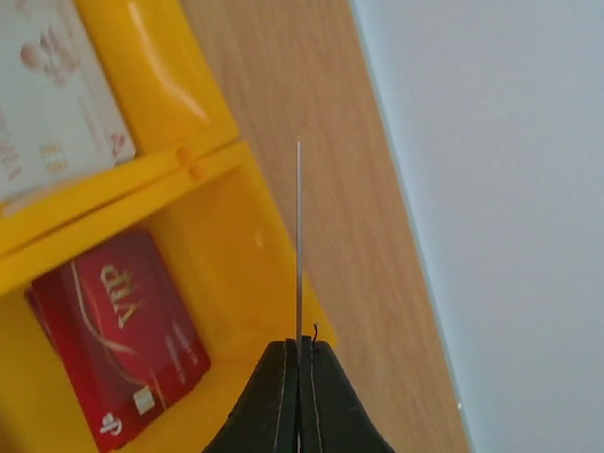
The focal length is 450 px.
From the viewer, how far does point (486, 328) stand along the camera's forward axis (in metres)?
0.47

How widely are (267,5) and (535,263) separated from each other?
12.86 inches

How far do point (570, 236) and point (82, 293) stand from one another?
38.0 cm

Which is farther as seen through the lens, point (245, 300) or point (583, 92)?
point (583, 92)

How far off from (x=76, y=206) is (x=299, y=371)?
117 millimetres

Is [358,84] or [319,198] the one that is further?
[358,84]

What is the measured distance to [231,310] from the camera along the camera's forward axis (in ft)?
0.84

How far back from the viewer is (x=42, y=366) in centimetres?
20.9

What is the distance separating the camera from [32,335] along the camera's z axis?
0.21 meters

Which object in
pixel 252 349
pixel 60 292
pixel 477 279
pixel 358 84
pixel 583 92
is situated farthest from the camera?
pixel 477 279

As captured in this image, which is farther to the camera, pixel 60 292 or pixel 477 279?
pixel 477 279

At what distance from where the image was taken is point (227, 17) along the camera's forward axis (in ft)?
1.04

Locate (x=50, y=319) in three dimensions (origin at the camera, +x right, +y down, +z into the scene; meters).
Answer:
(-0.107, 0.040, 0.191)

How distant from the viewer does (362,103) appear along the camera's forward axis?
421 millimetres

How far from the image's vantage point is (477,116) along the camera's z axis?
1.343 feet

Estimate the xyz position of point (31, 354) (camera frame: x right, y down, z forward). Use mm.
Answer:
(-125, 59, 206)

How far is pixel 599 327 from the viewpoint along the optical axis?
1.295ft

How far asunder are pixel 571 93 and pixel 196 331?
337mm

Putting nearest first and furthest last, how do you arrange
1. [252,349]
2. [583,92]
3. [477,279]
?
[252,349], [583,92], [477,279]

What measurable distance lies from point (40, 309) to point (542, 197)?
0.39 m

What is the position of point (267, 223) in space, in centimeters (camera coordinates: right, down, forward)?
(-1.7, -0.2, 21.9)

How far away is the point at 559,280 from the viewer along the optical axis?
0.41 m

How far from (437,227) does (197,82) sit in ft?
1.08
